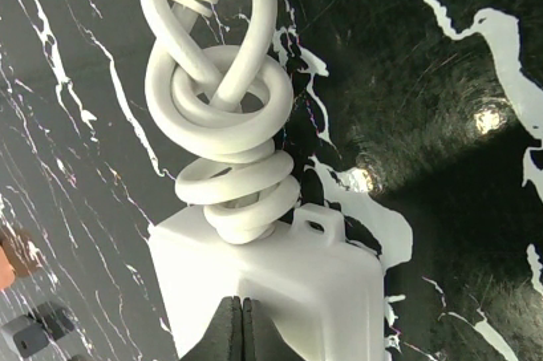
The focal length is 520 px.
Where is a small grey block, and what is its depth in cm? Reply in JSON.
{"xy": [24, 333], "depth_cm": 47.7}
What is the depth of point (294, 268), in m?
0.139
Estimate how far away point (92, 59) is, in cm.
21.1
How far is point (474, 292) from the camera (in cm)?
13.1
